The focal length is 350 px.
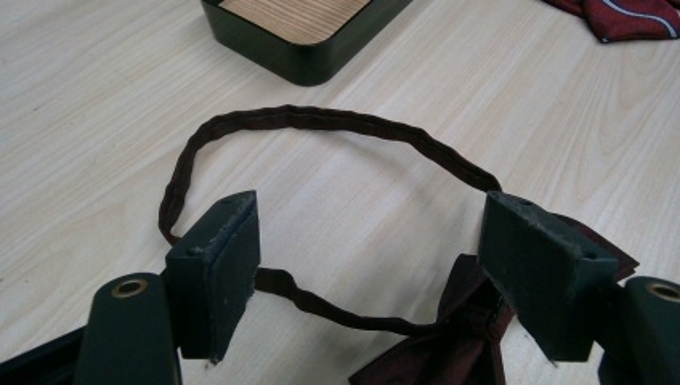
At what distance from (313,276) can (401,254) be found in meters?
0.043

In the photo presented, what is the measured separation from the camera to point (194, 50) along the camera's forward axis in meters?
0.227

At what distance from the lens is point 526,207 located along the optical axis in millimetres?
87

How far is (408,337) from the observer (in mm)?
144

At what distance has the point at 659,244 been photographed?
0.170m

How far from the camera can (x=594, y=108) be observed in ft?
0.693

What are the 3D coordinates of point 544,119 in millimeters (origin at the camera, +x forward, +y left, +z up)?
(206, -122, 44)

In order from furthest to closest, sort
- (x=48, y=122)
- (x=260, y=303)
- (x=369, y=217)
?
(x=48, y=122)
(x=369, y=217)
(x=260, y=303)

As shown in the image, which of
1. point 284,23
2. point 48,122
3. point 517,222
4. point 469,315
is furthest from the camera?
point 284,23

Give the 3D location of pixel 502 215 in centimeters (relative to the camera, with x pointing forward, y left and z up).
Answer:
(9.0, -4.2, -0.6)

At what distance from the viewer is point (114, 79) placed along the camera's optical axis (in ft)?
0.700

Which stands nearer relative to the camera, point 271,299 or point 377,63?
point 271,299

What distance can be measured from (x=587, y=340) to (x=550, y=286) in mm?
12

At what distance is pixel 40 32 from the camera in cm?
23.2

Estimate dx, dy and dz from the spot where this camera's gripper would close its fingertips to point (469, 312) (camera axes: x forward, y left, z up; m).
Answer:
(0.016, -0.039, -0.037)

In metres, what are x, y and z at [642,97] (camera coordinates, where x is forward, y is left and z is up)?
(0.217, -0.190, 0.060)

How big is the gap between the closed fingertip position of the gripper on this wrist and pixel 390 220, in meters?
0.061

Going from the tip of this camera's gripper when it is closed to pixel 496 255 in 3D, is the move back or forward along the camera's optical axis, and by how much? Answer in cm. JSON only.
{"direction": "back", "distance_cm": 2.1}

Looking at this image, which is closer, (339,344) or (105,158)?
(339,344)

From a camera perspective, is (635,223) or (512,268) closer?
(512,268)

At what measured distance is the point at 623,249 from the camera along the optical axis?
169 mm

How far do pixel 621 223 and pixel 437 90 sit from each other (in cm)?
12.1

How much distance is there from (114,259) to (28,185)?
0.068 metres

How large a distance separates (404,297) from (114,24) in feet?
0.850

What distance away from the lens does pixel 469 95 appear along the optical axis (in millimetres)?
214

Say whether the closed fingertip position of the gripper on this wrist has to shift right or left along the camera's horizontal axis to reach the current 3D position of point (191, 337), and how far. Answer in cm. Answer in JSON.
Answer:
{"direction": "left", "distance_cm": 3.9}
